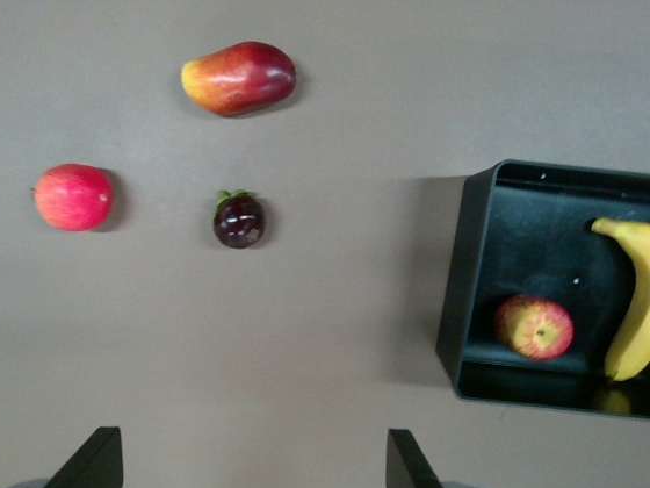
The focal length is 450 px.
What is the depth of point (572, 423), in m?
0.57
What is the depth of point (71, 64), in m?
0.51
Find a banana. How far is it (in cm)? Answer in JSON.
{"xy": [628, 356], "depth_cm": 50.7}
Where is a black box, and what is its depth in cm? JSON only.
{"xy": [525, 239], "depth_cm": 52.3}
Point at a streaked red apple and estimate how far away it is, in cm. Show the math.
Position in the image: (73, 196)
Edge pixels: (73, 164), (73, 230)
Apparent size = 230 - 164 = 66 px
Physical size ≈ 7.1 cm
Distance from the camera = focal length · physical size / apparent size = 450 · 7.1 / 66 = 48.4 cm
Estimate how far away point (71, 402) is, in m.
0.59
